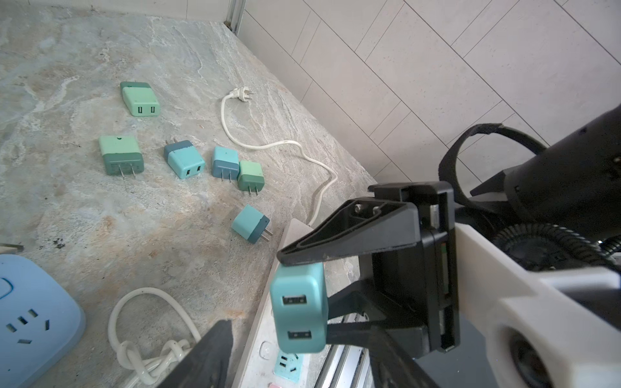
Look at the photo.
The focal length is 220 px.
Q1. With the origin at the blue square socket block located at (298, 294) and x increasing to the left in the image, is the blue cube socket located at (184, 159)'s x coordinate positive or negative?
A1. positive

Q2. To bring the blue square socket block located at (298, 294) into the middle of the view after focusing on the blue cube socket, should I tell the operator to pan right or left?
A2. right

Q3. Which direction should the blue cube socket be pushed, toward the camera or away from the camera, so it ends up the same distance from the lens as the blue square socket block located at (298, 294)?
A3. toward the camera

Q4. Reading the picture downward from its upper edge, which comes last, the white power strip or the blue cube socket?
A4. the white power strip

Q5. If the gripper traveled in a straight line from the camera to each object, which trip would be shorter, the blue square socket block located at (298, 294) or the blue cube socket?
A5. the blue square socket block

